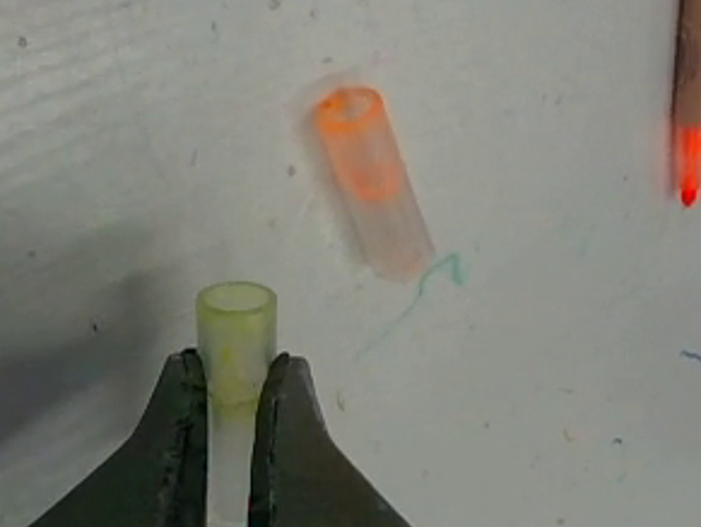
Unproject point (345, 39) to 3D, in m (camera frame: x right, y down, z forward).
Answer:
(-0.001, -0.040, 0.167)

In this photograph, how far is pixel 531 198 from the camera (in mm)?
224

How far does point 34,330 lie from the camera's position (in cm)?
14.4

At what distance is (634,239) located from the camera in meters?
0.266

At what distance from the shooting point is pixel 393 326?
20.4cm

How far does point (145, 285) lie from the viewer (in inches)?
6.12

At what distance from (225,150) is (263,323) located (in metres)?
0.033

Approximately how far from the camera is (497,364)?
238 mm

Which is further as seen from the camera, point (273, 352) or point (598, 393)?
point (598, 393)

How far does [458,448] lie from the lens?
9.39 inches

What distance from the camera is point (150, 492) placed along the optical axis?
0.300 feet

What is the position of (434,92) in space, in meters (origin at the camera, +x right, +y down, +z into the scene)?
(0.017, -0.034, 0.188)

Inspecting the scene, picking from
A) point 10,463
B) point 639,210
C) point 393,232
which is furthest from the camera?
point 639,210

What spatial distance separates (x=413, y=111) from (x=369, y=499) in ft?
0.353

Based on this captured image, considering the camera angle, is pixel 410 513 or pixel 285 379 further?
pixel 410 513

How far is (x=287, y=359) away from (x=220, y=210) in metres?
0.033

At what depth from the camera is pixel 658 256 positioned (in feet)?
0.913

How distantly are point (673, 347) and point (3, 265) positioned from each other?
231 mm

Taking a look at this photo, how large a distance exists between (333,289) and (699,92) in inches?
4.90

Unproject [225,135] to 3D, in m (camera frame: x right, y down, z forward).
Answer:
(-0.021, -0.021, 0.156)

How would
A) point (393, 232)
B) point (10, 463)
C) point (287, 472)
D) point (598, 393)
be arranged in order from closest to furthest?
point (287, 472), point (10, 463), point (393, 232), point (598, 393)

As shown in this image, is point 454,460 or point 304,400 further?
point 454,460

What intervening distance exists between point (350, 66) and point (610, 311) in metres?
0.133
